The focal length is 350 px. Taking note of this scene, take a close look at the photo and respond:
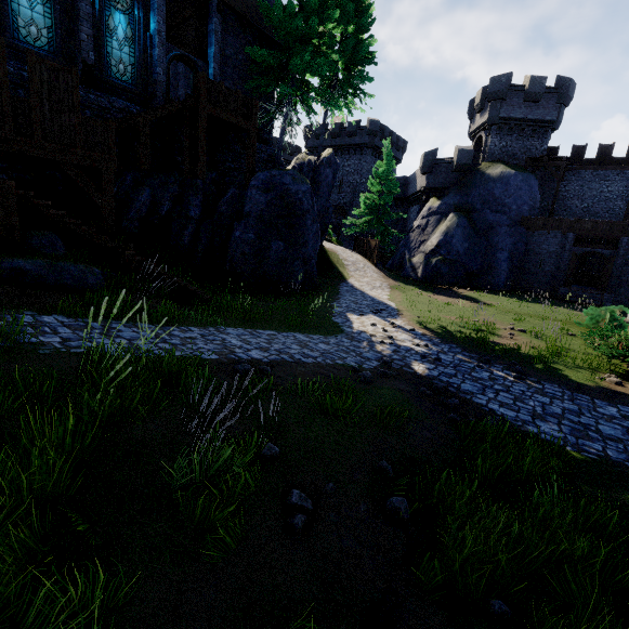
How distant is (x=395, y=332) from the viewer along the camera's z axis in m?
13.0

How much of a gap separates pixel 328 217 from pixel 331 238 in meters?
11.2

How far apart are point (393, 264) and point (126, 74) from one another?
26.4 m

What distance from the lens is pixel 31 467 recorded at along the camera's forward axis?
3.16 metres

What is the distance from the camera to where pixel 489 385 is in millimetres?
8948

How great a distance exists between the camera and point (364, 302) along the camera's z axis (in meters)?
18.2

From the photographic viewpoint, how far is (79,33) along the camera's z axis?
1264 centimetres

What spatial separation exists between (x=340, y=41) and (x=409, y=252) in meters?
16.6

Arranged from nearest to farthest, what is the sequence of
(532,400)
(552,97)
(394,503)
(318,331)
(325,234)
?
1. (394,503)
2. (532,400)
3. (318,331)
4. (325,234)
5. (552,97)

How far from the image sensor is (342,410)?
5823mm

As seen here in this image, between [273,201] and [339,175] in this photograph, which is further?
[339,175]

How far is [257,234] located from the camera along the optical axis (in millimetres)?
17485

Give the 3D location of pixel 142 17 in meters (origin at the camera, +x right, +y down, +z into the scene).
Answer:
(-7.24, -12.48, 14.44)

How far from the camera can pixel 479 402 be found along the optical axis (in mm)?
7972

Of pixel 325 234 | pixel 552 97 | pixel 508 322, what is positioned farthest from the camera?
pixel 552 97

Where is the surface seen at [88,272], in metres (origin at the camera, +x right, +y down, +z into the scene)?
(-5.86, -1.09, 8.95)

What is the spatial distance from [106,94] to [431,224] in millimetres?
25083

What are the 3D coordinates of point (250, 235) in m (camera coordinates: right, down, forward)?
(-3.22, -3.98, 17.45)

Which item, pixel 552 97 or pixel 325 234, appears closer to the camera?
pixel 325 234

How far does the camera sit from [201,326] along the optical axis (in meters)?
9.15

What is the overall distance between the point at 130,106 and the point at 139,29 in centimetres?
329

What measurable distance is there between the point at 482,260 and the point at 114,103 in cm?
2558

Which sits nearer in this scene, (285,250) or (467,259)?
(285,250)
